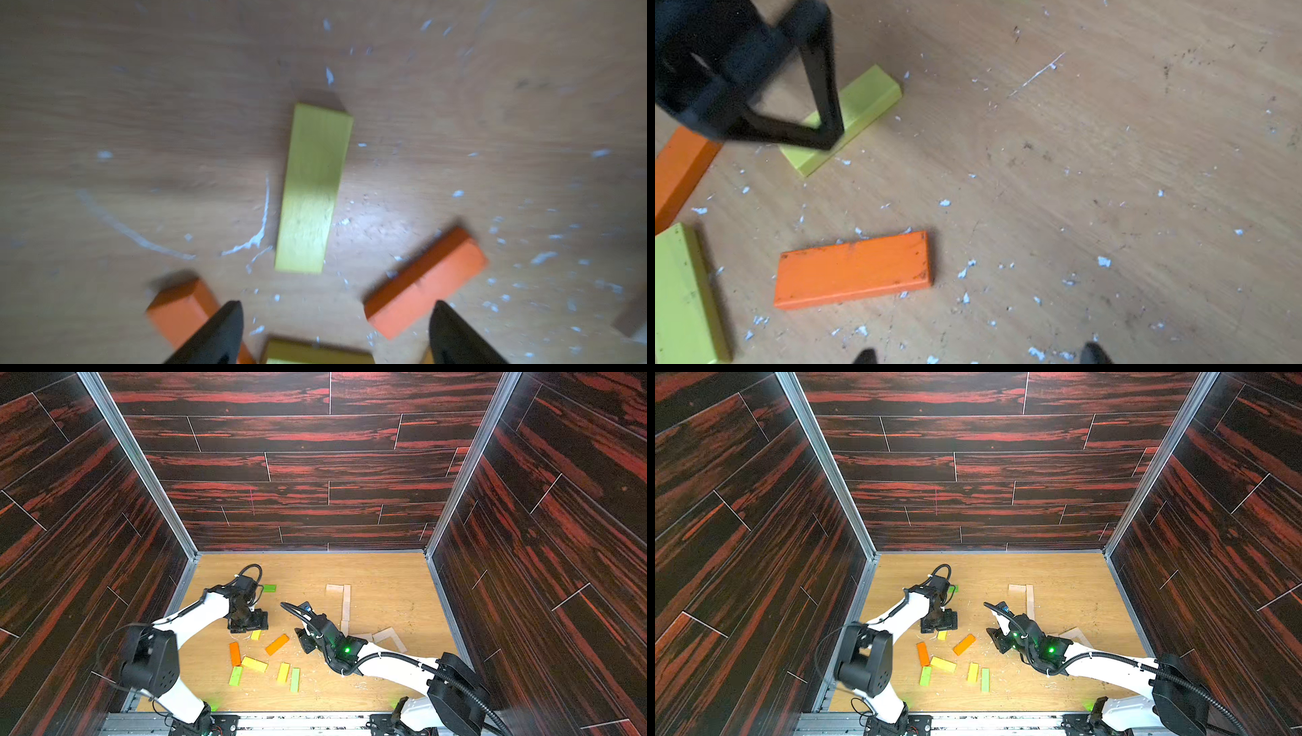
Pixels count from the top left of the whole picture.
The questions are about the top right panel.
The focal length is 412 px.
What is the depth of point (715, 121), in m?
0.154
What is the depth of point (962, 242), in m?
0.255
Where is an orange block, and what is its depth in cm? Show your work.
Location: (852, 269)
Endpoints: (776, 283), (930, 258)
Span in pixels = √((930 − 776)² + (283 − 258)²) = 156 px
Real span ≈ 9.1 cm
Depth = focal length × real span ÷ span in pixels = 412 × 9.1 ÷ 156 = 24.0 cm
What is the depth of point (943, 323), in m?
0.233
